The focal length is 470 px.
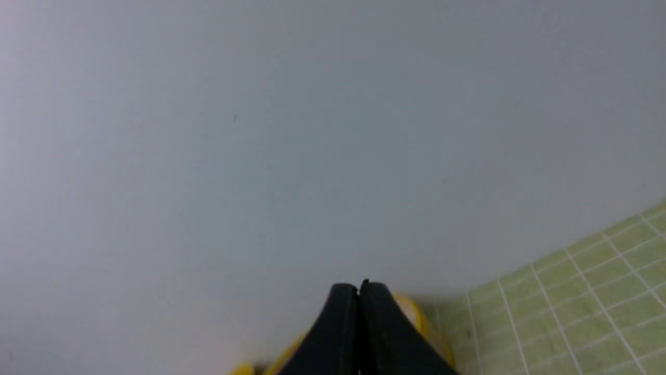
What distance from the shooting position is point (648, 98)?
53.4 cm

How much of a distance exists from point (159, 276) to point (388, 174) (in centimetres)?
41.1

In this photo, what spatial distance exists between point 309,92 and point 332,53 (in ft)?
0.186

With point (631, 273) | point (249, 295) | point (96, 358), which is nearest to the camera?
point (631, 273)

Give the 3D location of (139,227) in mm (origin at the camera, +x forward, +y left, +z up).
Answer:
(727, 312, -49)

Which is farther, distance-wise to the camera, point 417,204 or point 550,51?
point 417,204

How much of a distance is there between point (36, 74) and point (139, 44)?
16.7 centimetres

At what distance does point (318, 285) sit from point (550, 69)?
429mm

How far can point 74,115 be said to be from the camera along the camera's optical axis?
66.8 cm

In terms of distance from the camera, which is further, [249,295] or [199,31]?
[249,295]

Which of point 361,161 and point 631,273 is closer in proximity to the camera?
point 631,273

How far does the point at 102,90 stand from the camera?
2.119 feet

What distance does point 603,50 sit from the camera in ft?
1.719

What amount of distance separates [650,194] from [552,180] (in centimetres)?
11.4

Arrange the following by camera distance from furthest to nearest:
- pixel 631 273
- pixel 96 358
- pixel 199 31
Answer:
pixel 96 358 > pixel 199 31 > pixel 631 273

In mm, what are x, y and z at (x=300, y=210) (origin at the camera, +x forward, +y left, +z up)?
(667, 60, -21)

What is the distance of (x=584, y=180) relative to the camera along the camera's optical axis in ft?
1.909

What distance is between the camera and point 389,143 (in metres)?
0.606

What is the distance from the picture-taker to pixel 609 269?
53.6cm

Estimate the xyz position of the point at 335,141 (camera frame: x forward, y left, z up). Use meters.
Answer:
(0.618, 0.009, 0.071)

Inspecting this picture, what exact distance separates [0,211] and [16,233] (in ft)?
0.141

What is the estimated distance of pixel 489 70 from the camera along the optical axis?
55.2cm

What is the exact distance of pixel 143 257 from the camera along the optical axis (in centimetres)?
75.0
